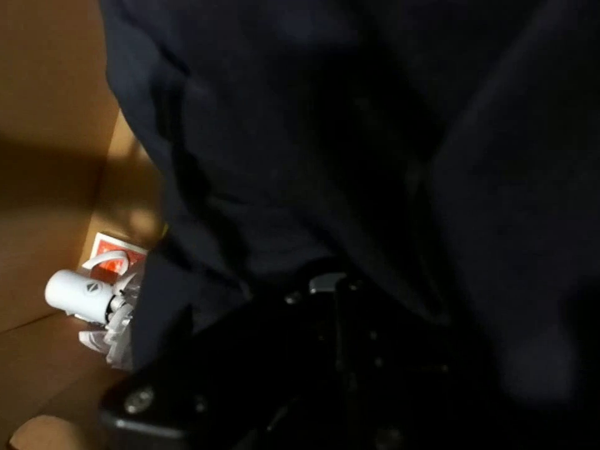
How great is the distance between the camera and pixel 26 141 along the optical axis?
361mm

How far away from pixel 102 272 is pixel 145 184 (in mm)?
100

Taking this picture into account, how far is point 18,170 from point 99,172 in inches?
4.38

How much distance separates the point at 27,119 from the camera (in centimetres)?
35.5

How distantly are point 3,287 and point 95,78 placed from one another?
20.4 centimetres

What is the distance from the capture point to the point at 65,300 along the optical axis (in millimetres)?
397

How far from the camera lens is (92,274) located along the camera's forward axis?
0.43 meters

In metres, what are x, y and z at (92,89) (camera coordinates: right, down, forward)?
(-0.194, -0.126, 0.420)

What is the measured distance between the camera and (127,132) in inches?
18.63

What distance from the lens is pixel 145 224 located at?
464mm

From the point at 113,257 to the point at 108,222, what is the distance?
6.6 centimetres

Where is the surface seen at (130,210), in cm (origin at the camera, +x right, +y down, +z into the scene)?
(-17.7, -1.5, 47.1)

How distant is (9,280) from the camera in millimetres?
391

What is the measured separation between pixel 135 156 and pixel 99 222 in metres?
0.08

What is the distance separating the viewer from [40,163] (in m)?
0.39

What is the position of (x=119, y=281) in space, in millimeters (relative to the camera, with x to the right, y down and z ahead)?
(-161, 50, 401)

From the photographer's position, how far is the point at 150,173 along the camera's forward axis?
469 millimetres
